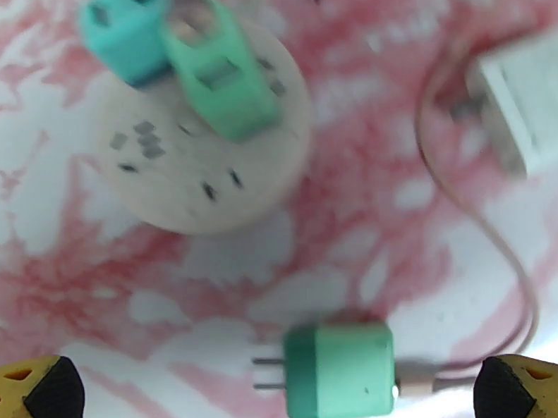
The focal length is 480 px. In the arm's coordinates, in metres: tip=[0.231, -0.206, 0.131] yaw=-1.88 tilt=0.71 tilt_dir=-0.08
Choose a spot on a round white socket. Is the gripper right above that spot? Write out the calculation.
Round white socket: pixel (176, 187)
Where the gripper would land: (304, 311)
Gap right in the picture ≈ -0.051 m
Gap up in the picture ≈ 0.055 m
Picture right, in the arm's axes = (cos(yaw), sin(yaw)) = (cos(-1.88), sin(-1.88)) = (-0.304, -0.953)
Picture up, in the arm's axes = (-sin(yaw), cos(yaw)) = (0.953, -0.304)
Move = gap right × picture right + gap up × picture up = -0.051 × (-0.304, -0.953) + 0.055 × (0.953, -0.304) = (0.068, 0.032) m
New position = tip + move = (0.231, -0.206) + (0.068, 0.032) = (0.299, -0.174) m
Distance to move = √(0.068² + 0.032²) = 0.075 m
Lined up (within 0.02 m)? 0.075 ≥ 0.02, so no
